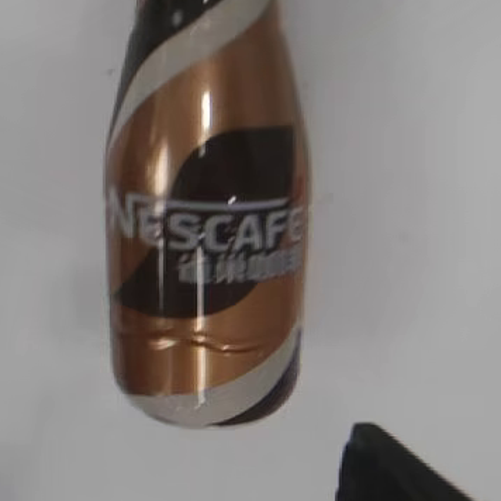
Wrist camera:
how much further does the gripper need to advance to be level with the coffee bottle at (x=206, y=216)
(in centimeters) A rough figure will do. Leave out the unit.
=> 6
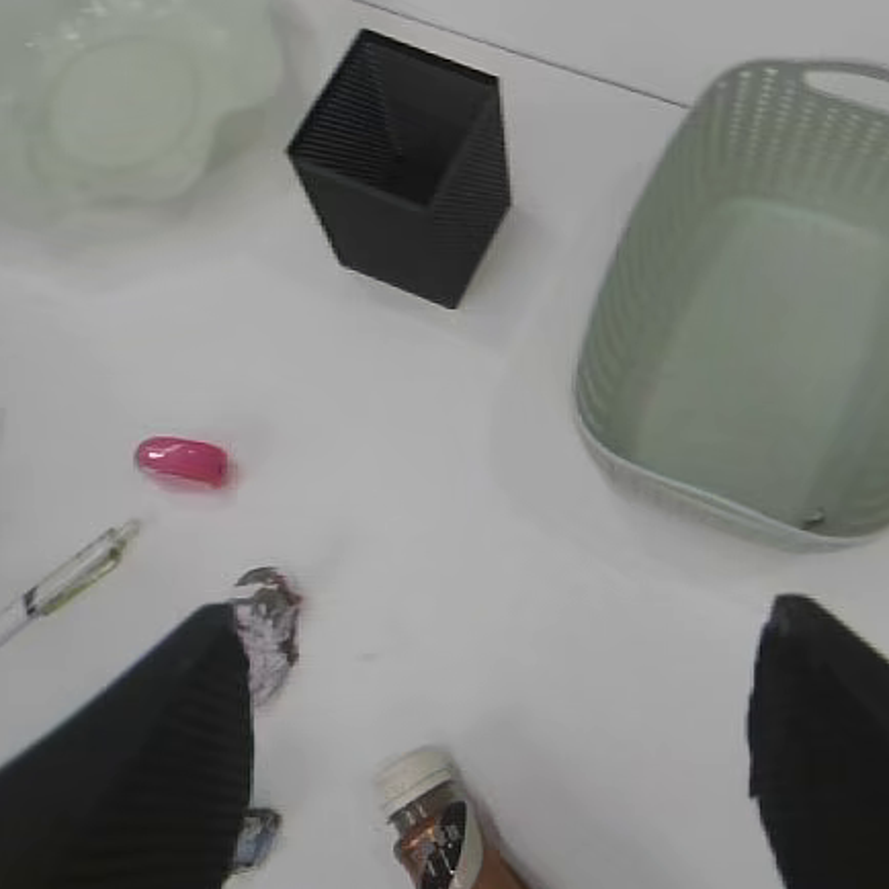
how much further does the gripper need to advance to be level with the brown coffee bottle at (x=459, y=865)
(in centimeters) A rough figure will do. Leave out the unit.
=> 19
